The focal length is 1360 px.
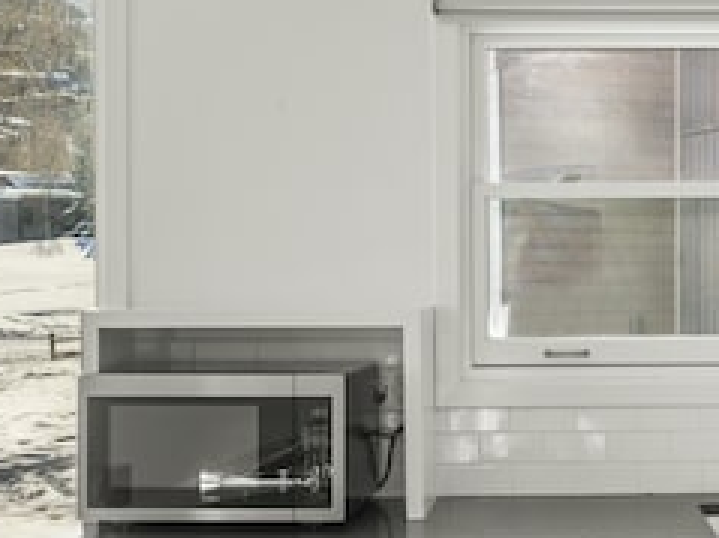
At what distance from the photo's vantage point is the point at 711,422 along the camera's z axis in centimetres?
309

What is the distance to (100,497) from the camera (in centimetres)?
289

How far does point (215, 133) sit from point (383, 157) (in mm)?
392

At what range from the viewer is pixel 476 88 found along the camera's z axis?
327cm

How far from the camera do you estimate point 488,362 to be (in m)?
3.25

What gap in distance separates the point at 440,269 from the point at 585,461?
1.85 feet

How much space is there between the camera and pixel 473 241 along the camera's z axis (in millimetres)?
3237

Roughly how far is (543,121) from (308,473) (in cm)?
105

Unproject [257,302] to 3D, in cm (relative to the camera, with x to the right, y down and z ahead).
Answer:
(-23, 8, 323)

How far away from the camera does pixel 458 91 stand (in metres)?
3.19

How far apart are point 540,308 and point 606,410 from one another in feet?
1.00

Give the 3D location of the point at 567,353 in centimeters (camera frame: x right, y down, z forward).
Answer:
(50, 20, 322)

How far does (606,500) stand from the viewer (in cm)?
306

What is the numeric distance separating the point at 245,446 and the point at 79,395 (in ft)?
1.19

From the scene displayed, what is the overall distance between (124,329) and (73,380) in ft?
1.49

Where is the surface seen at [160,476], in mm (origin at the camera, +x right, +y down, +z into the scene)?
(-398, 426, 2881)

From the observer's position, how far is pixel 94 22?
3.31 metres

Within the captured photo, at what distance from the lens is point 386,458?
3.16 metres
